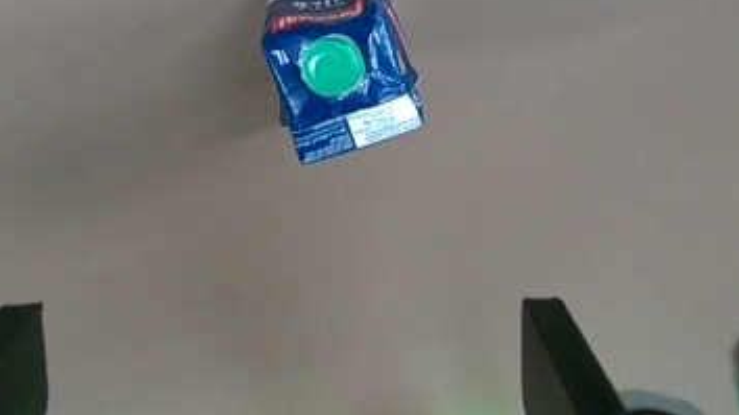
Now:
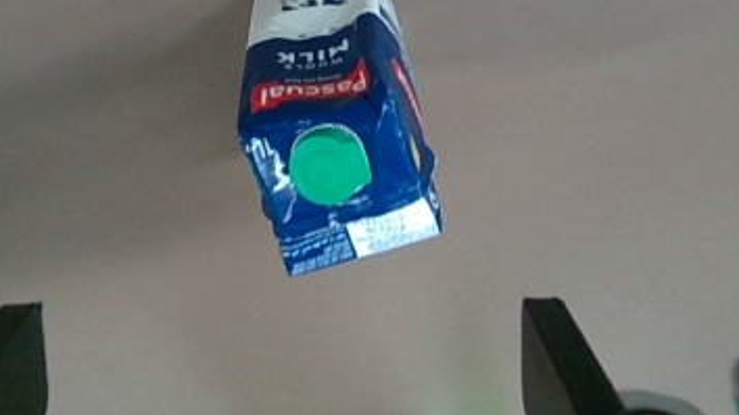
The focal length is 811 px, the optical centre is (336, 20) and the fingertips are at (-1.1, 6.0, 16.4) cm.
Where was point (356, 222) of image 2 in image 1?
[354, 113]
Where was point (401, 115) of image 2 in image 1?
[391, 36]
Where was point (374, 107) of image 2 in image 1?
[368, 21]
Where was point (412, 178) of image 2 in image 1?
[398, 78]
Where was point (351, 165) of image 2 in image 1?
[350, 65]
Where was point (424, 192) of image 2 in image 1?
[408, 92]
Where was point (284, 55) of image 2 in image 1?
[298, 3]
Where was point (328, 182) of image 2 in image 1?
[332, 78]
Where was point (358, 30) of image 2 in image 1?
out of view
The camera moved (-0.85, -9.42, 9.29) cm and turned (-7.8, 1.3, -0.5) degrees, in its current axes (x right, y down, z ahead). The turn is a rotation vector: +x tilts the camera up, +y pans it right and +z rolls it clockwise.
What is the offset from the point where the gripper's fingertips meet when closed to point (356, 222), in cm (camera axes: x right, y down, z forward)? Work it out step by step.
In image 1: (354, 113)
Lens distortion: small
With the camera's turn undone = (354, 113) rotated by (7.8, -1.3, 0.5) degrees = (335, 2)
Parallax in y = 2 - 222 = -220 px
Pixels from centre = 2 - 20 = -18 px
Depth = (focal length * move down - pixels from centre * move ahead) / parallax = (811 * (-9.42) - (-18) * 9.29) / (-220) = (-7639.62 - (-167.22)) / (-220) = -7472.4 / (-220) = 34.0 cm
Right of the camera = (x - centre x) * depth / focal length = (356 - 336) * 34.0 / 811 = 0.8 cm
Down from the camera = (y - centre y) * depth / focal length = (222 - 20) * 34.0 / 811 = 8.5 cm
Offset = (right, down, depth) - fingertips = (0.8, 8.5, 34.0) - (-1.1, 6.0, 16.4) = (1.9, 2.5, 17.6) cm
Between the fingers? no
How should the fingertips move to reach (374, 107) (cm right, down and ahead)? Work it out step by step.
In image 1: (368, 21)
Lens distortion: small
With the camera's turn undone = (368, 21) rotated by (7.8, -1.3, 0.5) degrees = (350, -90)
Parallax in y = -90 - 107 = -197 px
Pixels from centre = -90 - 20 = -110 px
Depth = (focal length * move down - pixels from centre * move ahead) / parallax = (811 * (-9.42) - (-110) * 9.29) / (-197) = (-7639.62 - (-1021.9)) / (-197) = -6617.72 / (-197) = 33.6 cm
Right of the camera = (x - centre x) * depth / focal length = (374 - 336) * 33.6 / 811 = 1.6 cm
Down from the camera = (y - centre y) * depth / focal length = (107 - 20) * 33.6 / 811 = 3.6 cm
Offset = (right, down, depth) - fingertips = (1.6, 3.6, 33.6) - (-1.1, 6.0, 16.4) = (2.7, -2.4, 17.2) cm
Between the fingers? no
